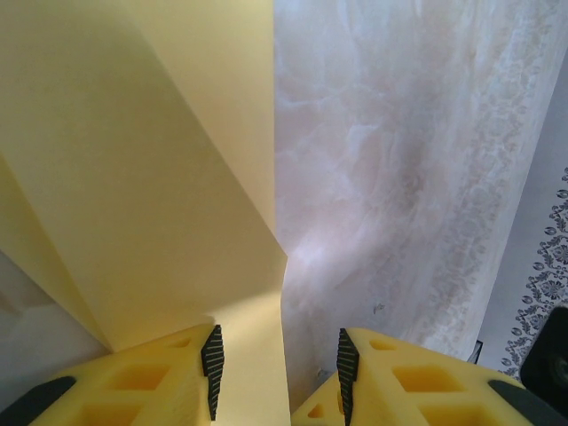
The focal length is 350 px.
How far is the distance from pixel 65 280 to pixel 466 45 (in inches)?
8.56

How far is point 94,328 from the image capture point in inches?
2.89

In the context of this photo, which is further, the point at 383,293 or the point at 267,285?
the point at 383,293

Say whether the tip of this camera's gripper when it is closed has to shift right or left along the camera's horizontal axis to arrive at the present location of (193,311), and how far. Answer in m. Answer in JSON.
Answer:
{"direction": "left", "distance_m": 0.023}

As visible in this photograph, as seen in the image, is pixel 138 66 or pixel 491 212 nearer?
pixel 138 66

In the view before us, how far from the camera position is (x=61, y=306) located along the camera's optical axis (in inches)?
2.65

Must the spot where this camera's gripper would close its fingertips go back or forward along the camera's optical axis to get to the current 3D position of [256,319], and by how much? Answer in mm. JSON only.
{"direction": "forward", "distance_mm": 20}

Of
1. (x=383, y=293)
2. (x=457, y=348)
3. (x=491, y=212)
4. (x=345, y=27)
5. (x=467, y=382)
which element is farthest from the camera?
(x=457, y=348)

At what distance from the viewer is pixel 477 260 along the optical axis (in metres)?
0.376

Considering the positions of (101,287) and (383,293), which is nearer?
(101,287)

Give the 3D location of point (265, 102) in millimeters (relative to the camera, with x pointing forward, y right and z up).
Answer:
(93, -3, 30)

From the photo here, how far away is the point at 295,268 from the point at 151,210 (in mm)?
62

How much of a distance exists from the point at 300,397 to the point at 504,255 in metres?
0.562

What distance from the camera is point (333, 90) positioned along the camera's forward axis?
0.369 feet

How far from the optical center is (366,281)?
0.172 m

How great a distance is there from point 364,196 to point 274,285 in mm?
58

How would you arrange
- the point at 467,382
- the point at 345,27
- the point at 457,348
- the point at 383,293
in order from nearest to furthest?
1. the point at 467,382
2. the point at 345,27
3. the point at 383,293
4. the point at 457,348

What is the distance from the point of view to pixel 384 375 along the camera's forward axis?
0.066 m

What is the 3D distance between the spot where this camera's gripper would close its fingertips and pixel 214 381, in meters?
0.020

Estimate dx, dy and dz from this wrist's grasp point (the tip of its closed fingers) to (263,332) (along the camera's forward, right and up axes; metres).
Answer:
(0.024, -0.006, -0.005)

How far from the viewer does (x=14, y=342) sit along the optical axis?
0.207 feet

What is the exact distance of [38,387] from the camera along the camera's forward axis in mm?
61

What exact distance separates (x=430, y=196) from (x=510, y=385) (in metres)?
0.162

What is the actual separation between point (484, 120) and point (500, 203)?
19.0 centimetres

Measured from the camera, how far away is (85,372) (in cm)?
6.6

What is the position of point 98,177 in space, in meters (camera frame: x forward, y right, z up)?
(0.066, -0.034, 0.007)

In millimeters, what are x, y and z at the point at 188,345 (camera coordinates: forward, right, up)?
(78, -20, -29)
